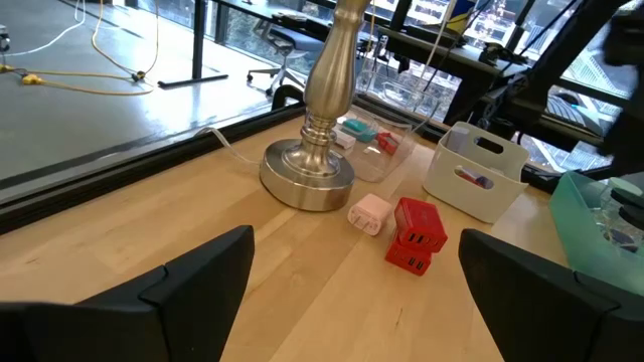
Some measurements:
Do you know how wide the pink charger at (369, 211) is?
1.6in
